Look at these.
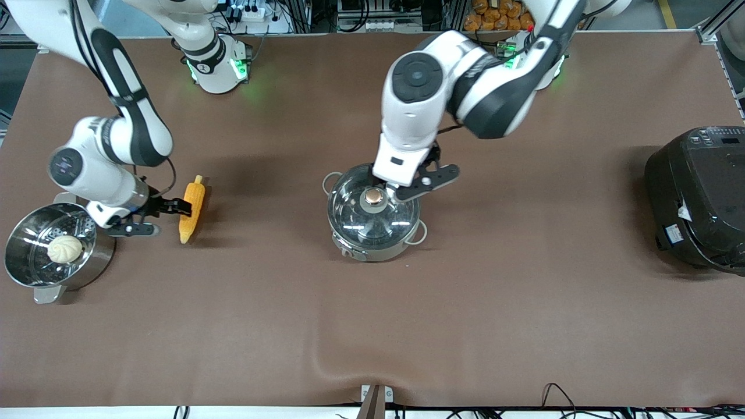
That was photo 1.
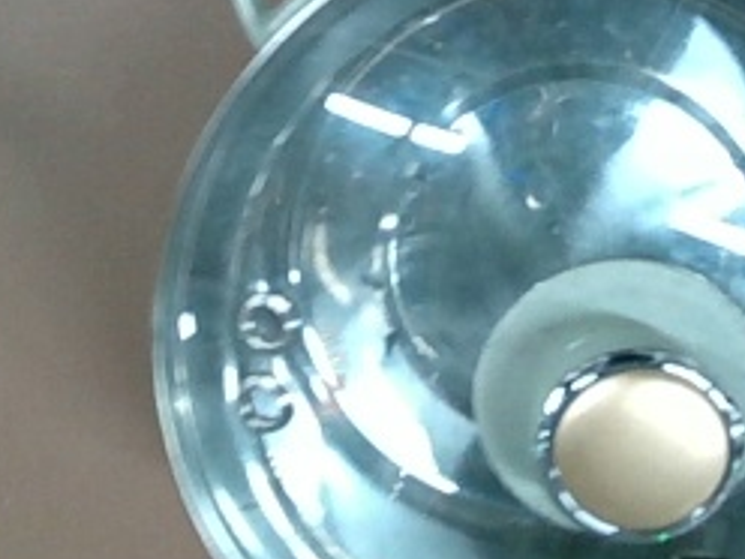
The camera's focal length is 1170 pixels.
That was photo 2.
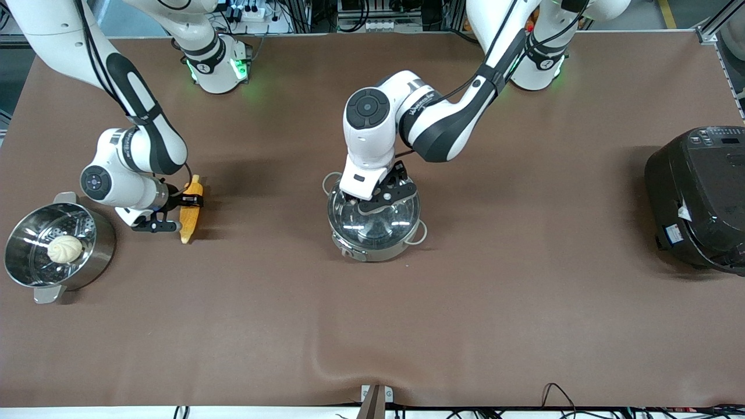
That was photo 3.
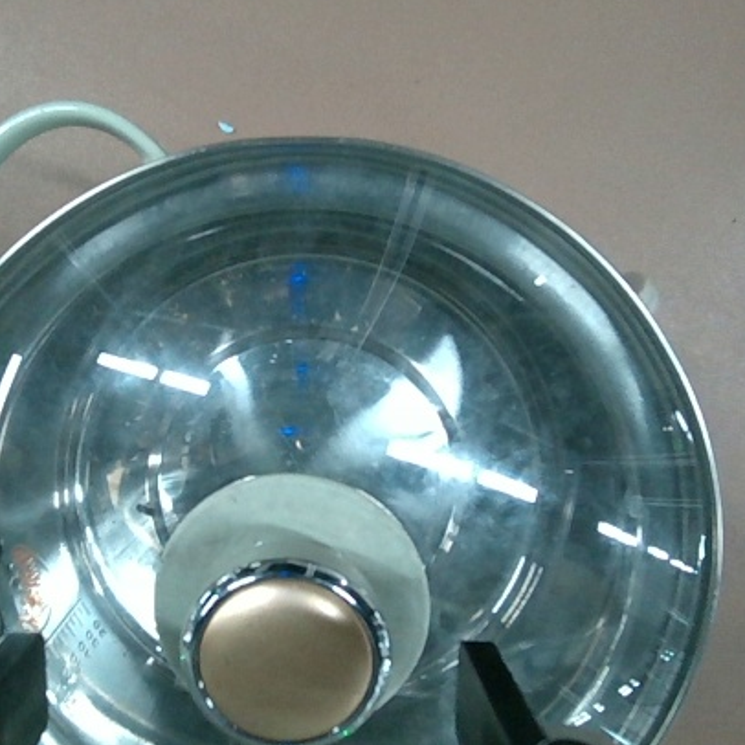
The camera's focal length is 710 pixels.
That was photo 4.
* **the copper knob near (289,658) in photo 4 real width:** 3.6 centimetres
